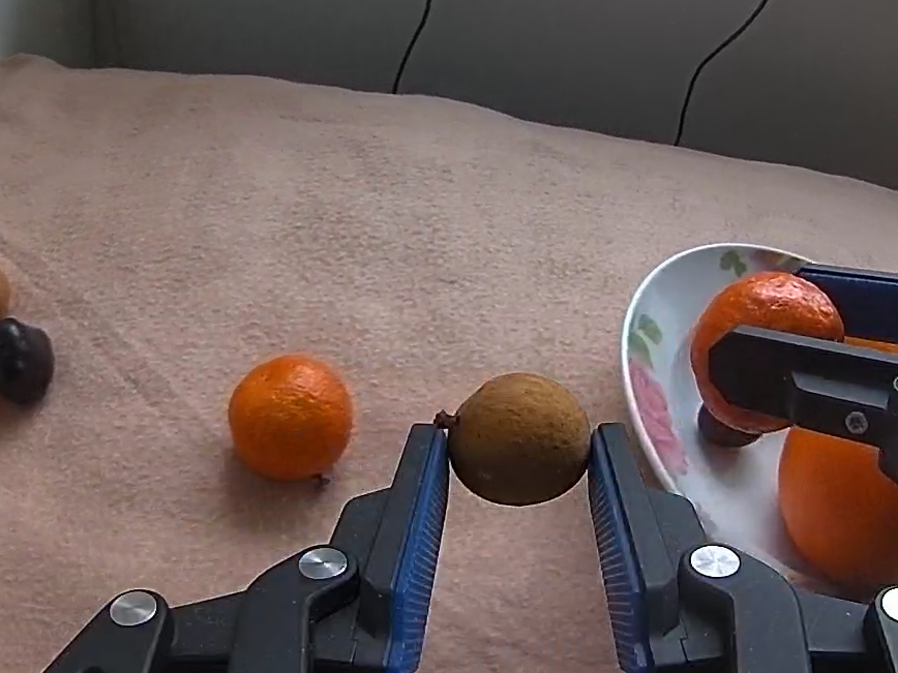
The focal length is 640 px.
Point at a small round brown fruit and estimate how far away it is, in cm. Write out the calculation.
Location: (518, 437)
Endpoints: (449, 442), (588, 437)
Span in the image = sqrt((588 - 449)^2 + (442 - 437)^2) = 139 px
Physical span: about 2.6 cm
Depth = focal length * physical span / span in the image = 640 * 2.6 / 139 = 12.0 cm
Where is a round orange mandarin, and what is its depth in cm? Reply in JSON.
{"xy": [759, 316], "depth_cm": 14.1}
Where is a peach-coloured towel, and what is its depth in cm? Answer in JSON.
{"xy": [325, 213], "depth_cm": 26.0}
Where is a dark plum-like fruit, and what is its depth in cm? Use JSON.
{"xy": [17, 360], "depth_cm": 15.3}
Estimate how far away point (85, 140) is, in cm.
25.2
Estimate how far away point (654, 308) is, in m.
0.230
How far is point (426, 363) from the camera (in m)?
0.221
